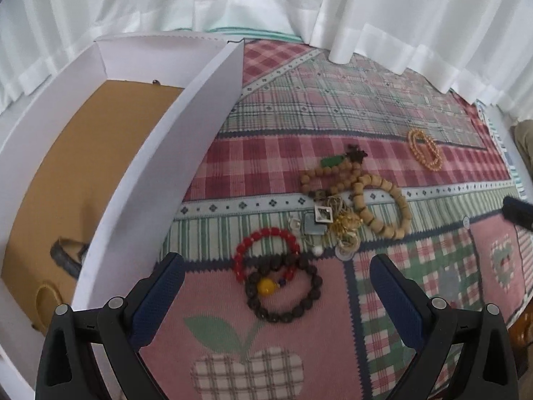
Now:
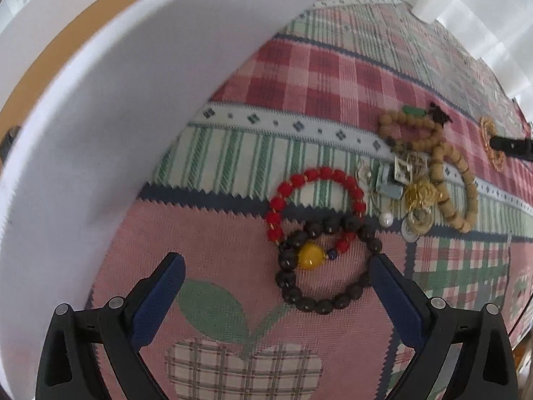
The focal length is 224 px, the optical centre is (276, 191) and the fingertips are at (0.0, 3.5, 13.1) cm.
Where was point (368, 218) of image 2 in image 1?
[304, 253]
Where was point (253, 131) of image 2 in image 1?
[214, 216]
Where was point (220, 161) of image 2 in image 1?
[198, 240]
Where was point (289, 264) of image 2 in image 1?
[252, 293]
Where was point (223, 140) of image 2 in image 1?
[197, 226]
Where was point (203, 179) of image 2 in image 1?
[190, 253]
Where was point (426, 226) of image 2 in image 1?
[356, 246]
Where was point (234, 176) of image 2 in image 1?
[209, 248]
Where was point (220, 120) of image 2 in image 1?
[192, 213]
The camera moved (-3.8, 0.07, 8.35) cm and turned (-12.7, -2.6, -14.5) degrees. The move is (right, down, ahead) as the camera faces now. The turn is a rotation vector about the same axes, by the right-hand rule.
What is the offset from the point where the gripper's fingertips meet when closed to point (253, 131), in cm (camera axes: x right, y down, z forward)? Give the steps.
Same point in image 1: (214, 216)
Lens distortion: small
Without the rotation = (214, 216) rotated by (12.7, 2.6, 14.5) degrees = (226, 152)
Parallax in x = 226 - 253 = -27 px
Pixels from centre = 226 - 276 = -50 px
Depth = (focal length * move right - pixels from centre * move ahead) / parallax = (224 * (-3.8) - (-50) * 8.35) / (-27) = (-851.2 - (-417.5)) / (-27) = -433.7 / (-27) = 16.1 cm
Right of the camera: about -1.7 cm
Down from the camera: about -4.5 cm
Offset = (right, down, depth) - fingertips = (-1.7, -4.5, 16.1) - (0.0, 3.5, 13.1) = (-1.7, -8.0, 3.0) cm
Would the fingertips close on that exact spot? no
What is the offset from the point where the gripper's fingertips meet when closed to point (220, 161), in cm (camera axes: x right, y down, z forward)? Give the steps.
Same point in image 1: (198, 240)
Lens distortion: too large to triangulate
Depth: about 14.4 cm
Right of the camera = (x - centre x) * depth / focal length = (220 - 276) * 14.4 / 224 = -3.6 cm
Down from the camera = (y - centre y) * depth / focal length = (161 - 191) * 14.4 / 224 = -1.9 cm
Offset = (right, down, depth) - fingertips = (-3.6, -1.9, 14.4) - (0.0, 3.5, 13.1) = (-3.6, -5.4, 1.3) cm
Would the fingertips close on that exact spot? no
